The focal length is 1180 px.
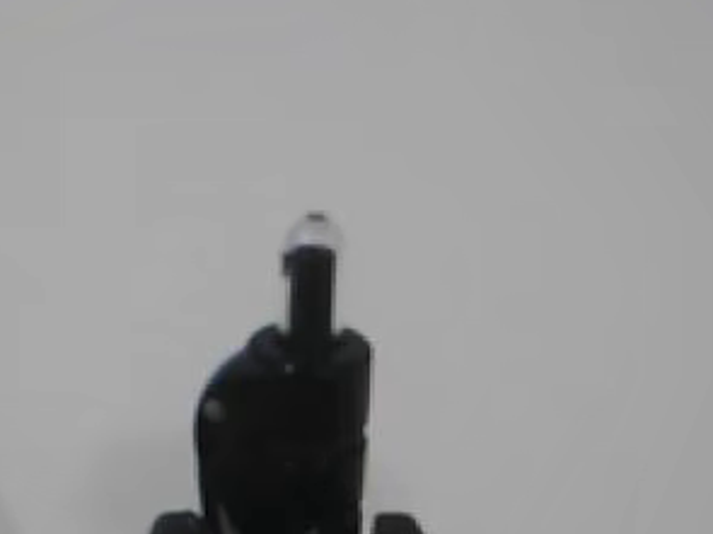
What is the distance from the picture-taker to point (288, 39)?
0.583 metres

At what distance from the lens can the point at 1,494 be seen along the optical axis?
383mm

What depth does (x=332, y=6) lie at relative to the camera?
0.605 m

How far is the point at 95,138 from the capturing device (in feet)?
1.714

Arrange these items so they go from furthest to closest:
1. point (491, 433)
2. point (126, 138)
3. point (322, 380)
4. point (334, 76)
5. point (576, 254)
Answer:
point (334, 76) > point (126, 138) > point (576, 254) > point (491, 433) > point (322, 380)

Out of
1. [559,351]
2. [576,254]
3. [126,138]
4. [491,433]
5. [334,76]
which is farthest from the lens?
[334,76]

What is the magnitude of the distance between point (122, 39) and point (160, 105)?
6.0 centimetres

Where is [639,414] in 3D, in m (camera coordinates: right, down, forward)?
(0.097, 0.051, 0.413)

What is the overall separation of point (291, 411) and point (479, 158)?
1.381ft

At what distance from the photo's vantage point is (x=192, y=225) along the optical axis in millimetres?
481

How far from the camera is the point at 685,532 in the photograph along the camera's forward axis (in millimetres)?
377

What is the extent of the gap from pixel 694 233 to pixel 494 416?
13.1 centimetres

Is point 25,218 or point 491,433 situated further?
point 25,218

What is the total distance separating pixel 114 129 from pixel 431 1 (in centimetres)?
18.3

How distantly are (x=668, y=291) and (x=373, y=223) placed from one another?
0.117 m

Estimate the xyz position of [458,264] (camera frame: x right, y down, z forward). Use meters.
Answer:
(0.040, -0.001, 0.467)

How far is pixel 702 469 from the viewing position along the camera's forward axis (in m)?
0.396

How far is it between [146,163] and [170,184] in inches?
0.75

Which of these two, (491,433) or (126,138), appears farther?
(126,138)

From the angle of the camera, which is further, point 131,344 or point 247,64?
point 247,64

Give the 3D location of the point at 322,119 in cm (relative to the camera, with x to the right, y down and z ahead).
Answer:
(-1.5, -6.6, 53.5)

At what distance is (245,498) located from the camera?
10.7cm

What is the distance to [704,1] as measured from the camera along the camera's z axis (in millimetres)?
611
